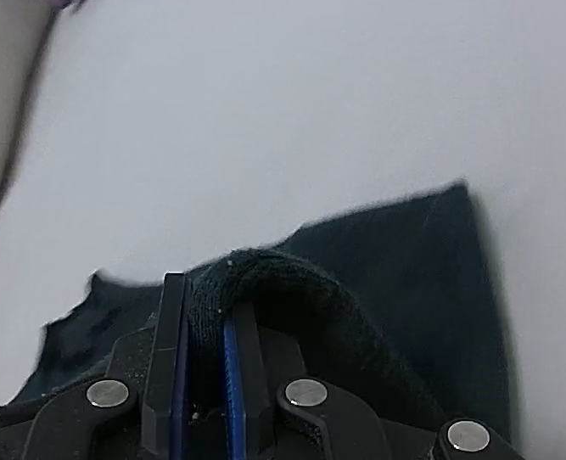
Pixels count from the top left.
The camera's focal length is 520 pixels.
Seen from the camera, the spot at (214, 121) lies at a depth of 0.334 meters.
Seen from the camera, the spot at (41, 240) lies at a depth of 0.484 meters.
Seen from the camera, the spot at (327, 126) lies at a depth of 0.261 meters.
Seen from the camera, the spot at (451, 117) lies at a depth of 0.211 meters.
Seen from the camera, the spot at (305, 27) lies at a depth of 0.293 meters.
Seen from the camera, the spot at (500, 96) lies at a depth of 0.197 meters.
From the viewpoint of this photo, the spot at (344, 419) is 0.080 meters away.
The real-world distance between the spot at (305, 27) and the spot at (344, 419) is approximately 0.260 meters.
